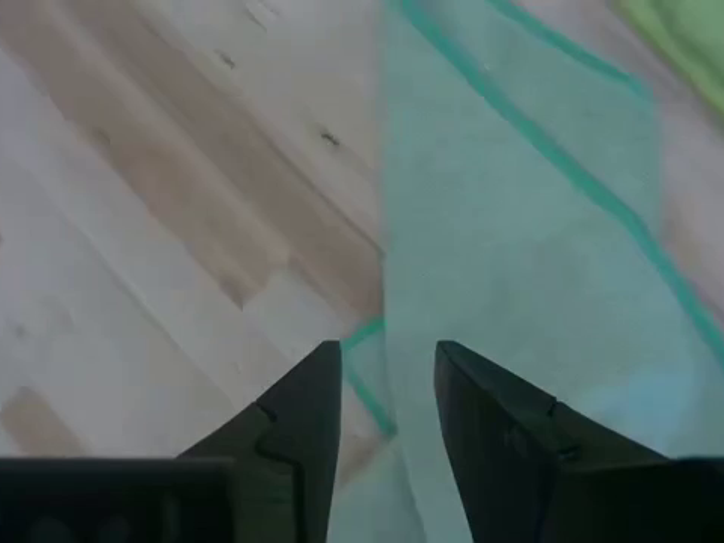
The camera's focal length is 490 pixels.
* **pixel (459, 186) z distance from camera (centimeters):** 25.0
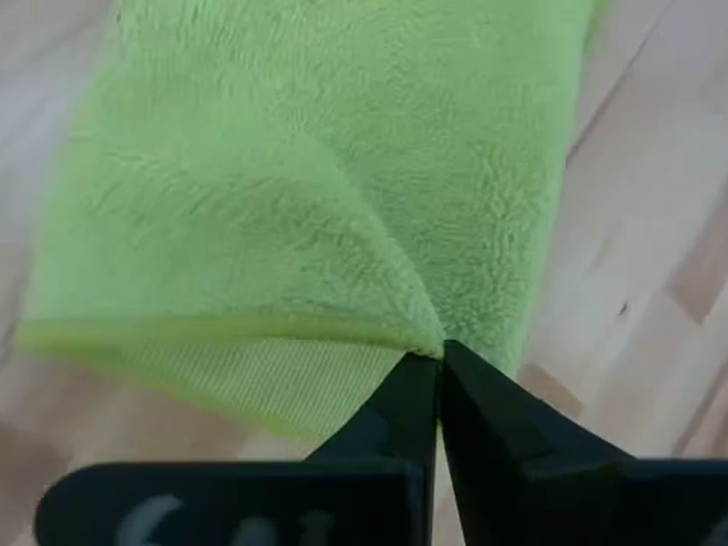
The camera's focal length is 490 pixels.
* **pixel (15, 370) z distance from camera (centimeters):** 14.6
